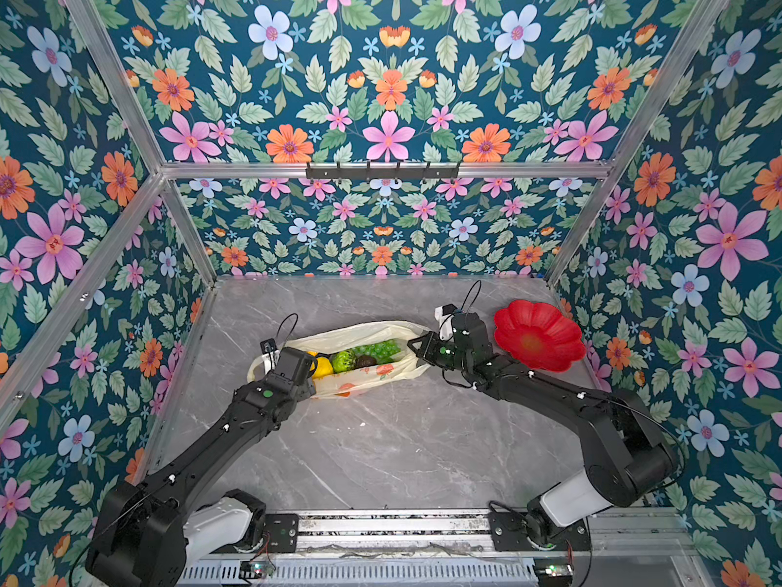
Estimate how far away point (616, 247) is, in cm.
96.8
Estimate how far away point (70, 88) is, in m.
0.69
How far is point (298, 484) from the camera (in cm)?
82.4
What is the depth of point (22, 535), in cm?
59.8
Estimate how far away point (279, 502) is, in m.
0.80
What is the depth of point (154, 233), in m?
0.97
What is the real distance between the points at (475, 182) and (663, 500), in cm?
89.7
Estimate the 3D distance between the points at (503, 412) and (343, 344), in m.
0.45
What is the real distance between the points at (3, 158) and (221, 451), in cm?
57.8
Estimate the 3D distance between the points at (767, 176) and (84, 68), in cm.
128.1
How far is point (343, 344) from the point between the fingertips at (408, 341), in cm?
16.3
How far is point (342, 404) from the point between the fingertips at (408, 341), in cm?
24.5
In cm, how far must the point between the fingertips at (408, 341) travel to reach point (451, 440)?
26.5
